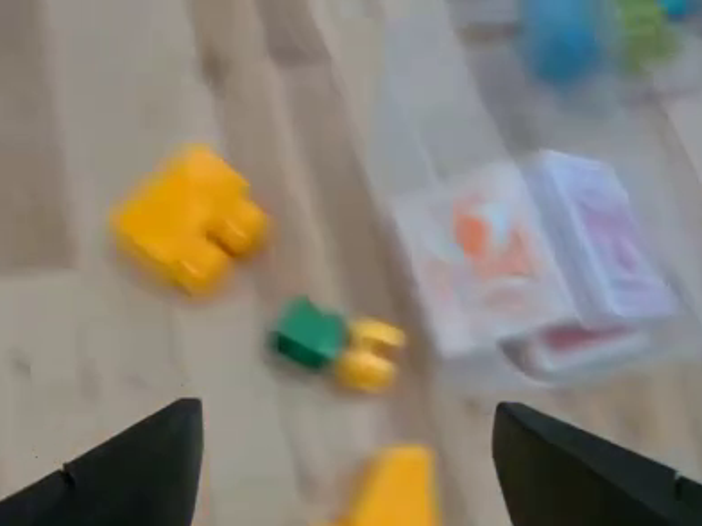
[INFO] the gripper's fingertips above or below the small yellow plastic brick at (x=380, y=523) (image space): above
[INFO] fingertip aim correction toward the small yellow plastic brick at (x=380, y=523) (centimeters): 2.7 right / 11.8 down
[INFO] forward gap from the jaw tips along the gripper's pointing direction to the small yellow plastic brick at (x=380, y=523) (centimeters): 11.5
